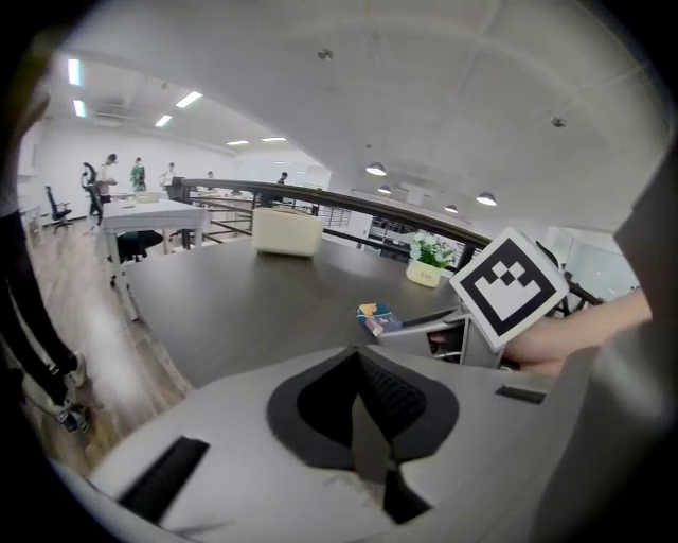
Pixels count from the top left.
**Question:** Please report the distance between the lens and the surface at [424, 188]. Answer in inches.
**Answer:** 200.5 in

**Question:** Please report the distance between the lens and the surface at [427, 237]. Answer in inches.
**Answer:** 19.6 in

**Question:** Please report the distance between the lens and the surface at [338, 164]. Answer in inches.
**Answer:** 160.7 in

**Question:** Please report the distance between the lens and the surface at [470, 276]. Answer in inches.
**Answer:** 4.1 in

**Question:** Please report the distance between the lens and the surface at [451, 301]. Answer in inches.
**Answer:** 17.3 in

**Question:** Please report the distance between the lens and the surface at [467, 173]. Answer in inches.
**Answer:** 134.0 in

